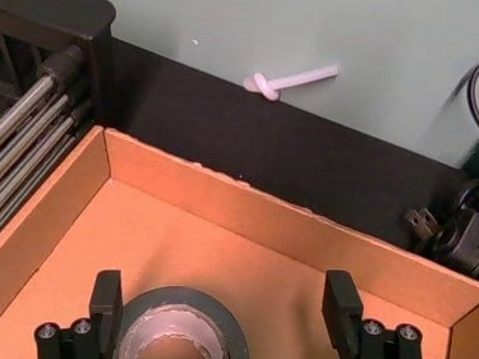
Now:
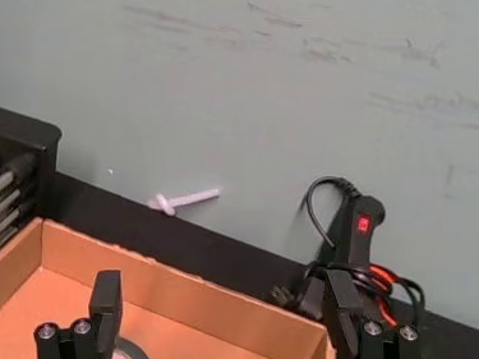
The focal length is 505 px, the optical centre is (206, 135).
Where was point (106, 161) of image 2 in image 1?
[188, 32]
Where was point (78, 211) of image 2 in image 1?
[157, 99]
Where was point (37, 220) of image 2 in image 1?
[96, 129]
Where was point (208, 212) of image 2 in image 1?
[323, 94]
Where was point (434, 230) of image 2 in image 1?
out of view
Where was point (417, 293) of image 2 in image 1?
out of view
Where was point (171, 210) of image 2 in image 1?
[273, 93]
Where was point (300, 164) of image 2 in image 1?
[461, 35]
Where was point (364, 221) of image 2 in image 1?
out of view
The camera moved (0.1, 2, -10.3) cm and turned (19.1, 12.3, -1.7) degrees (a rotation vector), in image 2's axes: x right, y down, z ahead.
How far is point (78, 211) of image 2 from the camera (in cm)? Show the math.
Same point in image 1: (157, 99)
Lens distortion: small
Without the rotation = (157, 99) rotated by (-19.1, -12.3, 1.7) degrees = (37, 270)
Shift in y = 270 - 211 = 59 px
Pixels from centre = 270 - 135 = 135 px
Depth = (focal length * move down - pixels from centre * move ahead) / shift = (505 * 2 - 135 * (-10.3)) / 59 = (1010 - (-1390.5)) / 59 = 2400.5 / 59 = 40.7 cm
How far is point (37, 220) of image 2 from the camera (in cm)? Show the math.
Same point in image 1: (96, 129)
Lens distortion: small
Without the rotation = (96, 129) rotated by (-19.1, -12.3, 1.7) degrees = (-38, 305)
Shift in y = 305 - 220 = 85 px
Pixels from centre = 305 - 135 = 170 px
Depth = (focal length * move down - pixels from centre * move ahead) / shift = (505 * 2 - 170 * (-10.3)) / 85 = (1010 - (-1751)) / 85 = 2761 / 85 = 32.5 cm
